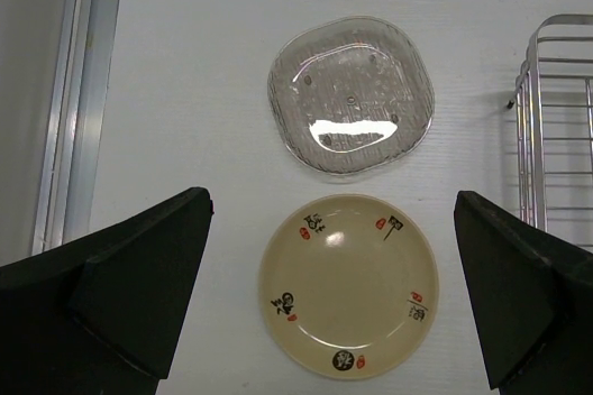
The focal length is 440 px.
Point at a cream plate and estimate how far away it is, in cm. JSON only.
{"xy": [349, 279], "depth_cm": 38.1}
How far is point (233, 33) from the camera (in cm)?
43.6
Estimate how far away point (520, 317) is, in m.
0.092
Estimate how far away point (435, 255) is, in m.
0.388
